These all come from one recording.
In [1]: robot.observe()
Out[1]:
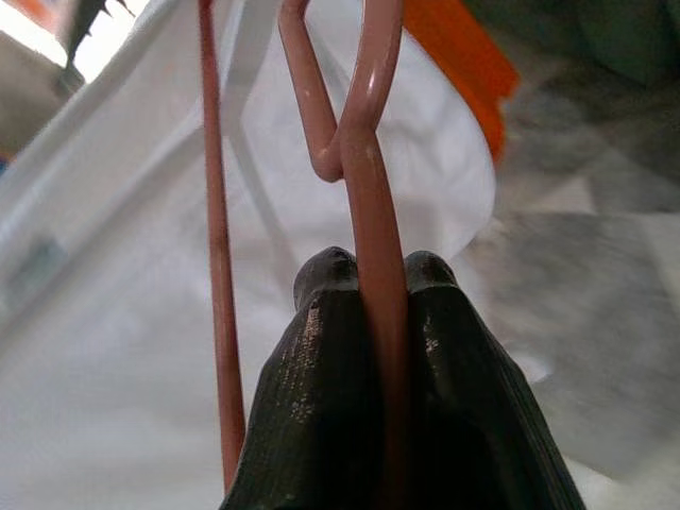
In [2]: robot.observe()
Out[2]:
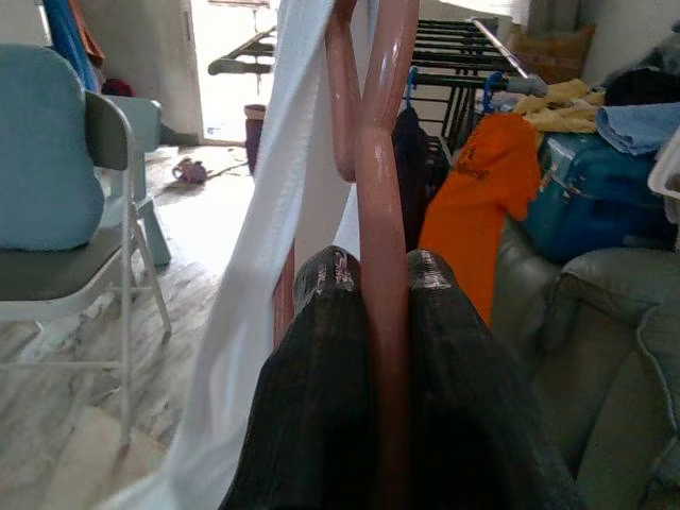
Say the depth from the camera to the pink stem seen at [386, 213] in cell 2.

Roughly 3.0 inches from the viewpoint.

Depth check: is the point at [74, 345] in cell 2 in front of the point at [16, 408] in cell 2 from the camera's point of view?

Nope

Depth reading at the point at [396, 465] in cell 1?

Close to 2.4 inches.

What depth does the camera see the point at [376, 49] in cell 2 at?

3.4 inches.

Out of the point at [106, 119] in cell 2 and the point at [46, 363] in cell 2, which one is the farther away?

The point at [46, 363] in cell 2, it's more distant.

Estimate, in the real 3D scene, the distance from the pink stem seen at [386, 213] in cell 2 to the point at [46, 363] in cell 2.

Close to 52.6 inches.

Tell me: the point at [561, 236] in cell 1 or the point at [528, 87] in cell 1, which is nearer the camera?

It looks like the point at [561, 236] in cell 1 is nearer.

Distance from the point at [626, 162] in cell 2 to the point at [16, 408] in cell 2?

57.5 inches

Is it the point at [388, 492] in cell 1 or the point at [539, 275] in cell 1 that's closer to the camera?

the point at [388, 492] in cell 1

